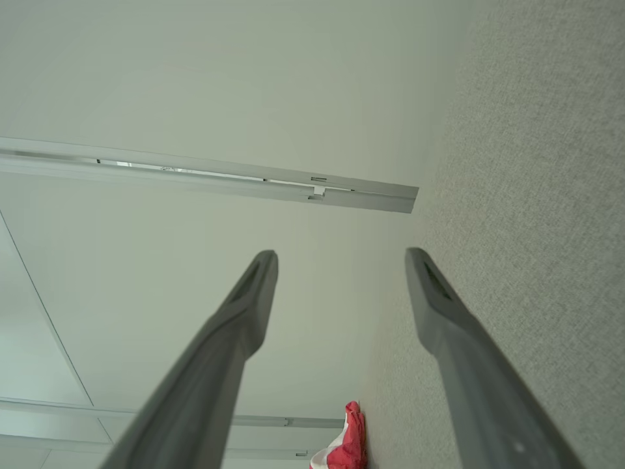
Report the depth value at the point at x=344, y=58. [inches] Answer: 24in.
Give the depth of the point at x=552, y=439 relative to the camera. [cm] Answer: 5cm.
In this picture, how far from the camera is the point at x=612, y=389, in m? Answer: 0.13m.
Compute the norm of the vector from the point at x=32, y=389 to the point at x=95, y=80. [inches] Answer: 51in.
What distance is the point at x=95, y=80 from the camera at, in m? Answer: 0.65m.
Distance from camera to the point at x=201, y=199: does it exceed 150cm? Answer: Nope.
